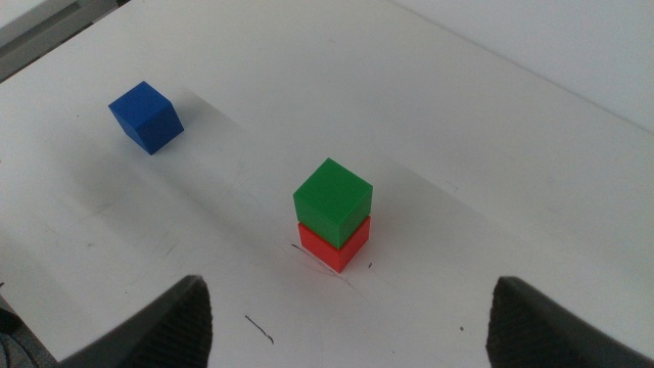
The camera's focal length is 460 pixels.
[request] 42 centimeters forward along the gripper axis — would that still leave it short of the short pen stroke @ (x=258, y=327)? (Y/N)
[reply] N.
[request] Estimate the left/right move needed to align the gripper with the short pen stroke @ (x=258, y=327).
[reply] Left by 74 millimeters.
